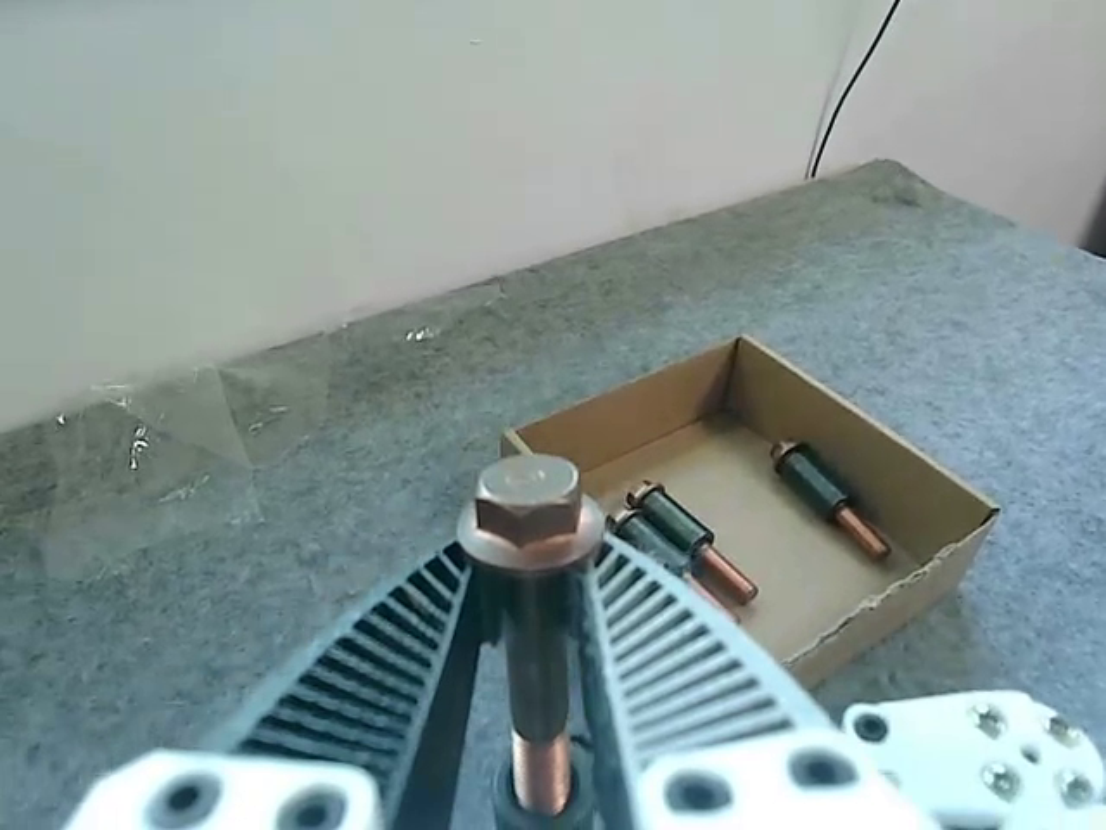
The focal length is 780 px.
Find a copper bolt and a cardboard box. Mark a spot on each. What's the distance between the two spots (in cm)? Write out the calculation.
Copper bolt: pixel (851, 523), depth: about 36.4 cm
Cardboard box: pixel (697, 424), depth: about 43.3 cm
Difference across the image: about 7.4 cm
Depth difference = 43.3 - 36.4 = 6.9 cm
Distance = sqrt(difference across the image^2 + depth difference^2) = sqrt(7.4^2 + 6.9^2) = 10.1 cm
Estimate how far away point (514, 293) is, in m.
0.54
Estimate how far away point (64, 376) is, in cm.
43.7
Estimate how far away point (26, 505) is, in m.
0.39
